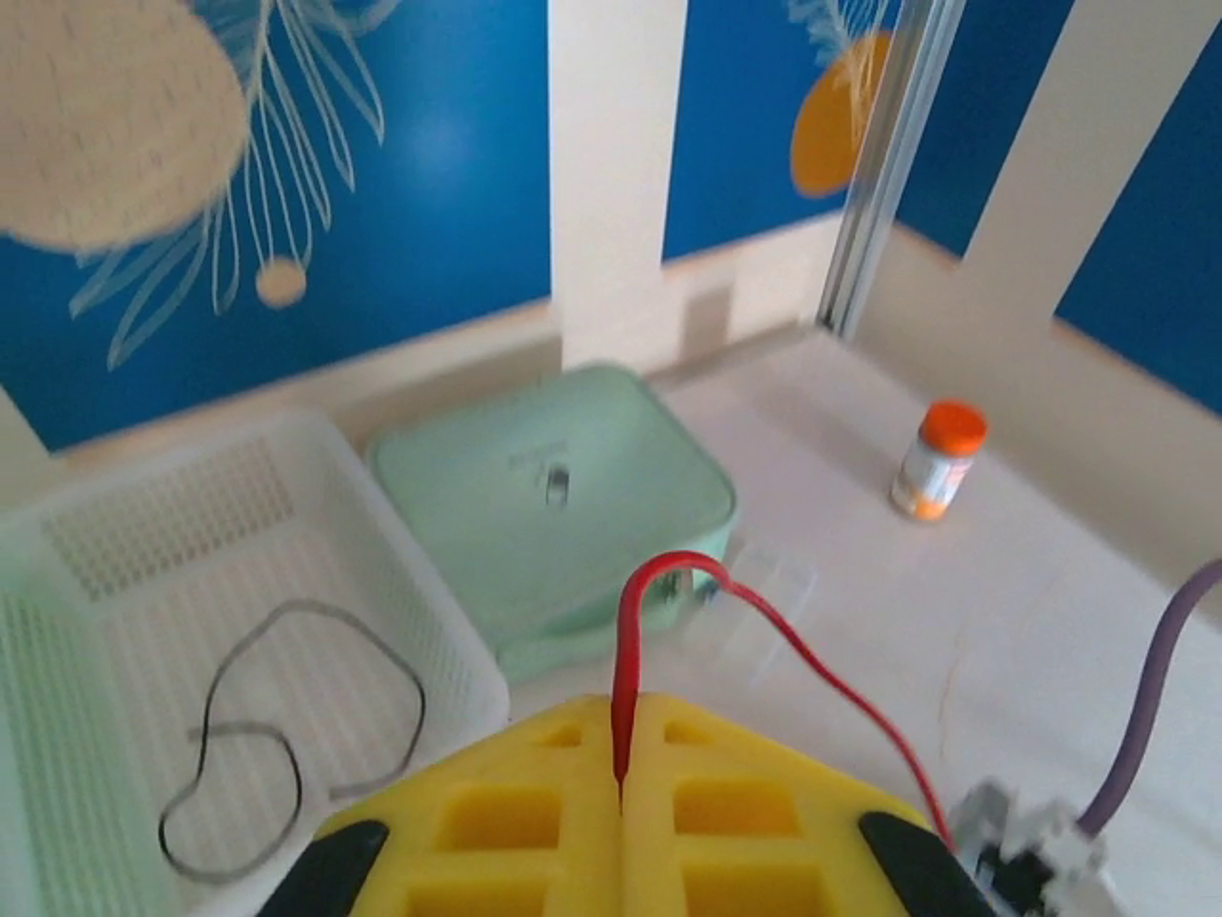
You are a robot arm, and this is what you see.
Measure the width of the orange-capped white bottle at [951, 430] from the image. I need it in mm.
49
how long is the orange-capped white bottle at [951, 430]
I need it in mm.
116
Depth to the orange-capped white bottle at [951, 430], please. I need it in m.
0.634
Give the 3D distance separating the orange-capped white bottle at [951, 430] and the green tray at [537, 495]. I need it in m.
0.353
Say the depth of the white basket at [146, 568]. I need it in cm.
60.2
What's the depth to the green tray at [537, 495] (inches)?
23.2
